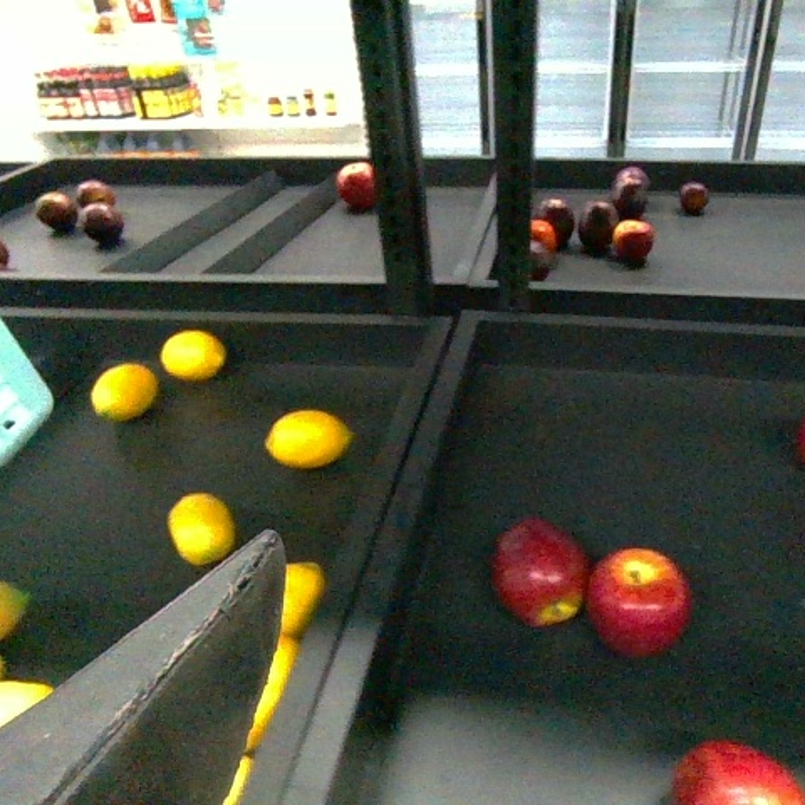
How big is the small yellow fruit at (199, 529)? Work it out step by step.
Physical size ~ 5.7 cm
Edge pixels: (170, 529), (233, 529)
Size in pixels = 233 - 170 = 63 px
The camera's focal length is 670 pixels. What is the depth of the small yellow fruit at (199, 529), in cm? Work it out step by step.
Distance from the camera = focal length * physical size / size in pixels = 670 * 5.7 / 63 = 60.6 cm
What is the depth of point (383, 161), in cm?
80.2
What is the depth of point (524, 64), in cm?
74.2
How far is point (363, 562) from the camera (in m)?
0.543
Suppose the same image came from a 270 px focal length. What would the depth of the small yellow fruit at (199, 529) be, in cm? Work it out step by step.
Distance from the camera = focal length * physical size / size in pixels = 270 * 5.7 / 63 = 24.4 cm
